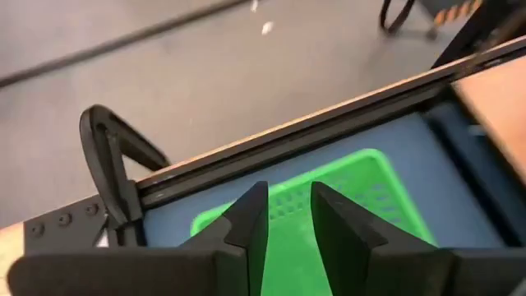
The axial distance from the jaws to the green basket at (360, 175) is 6.0 cm.
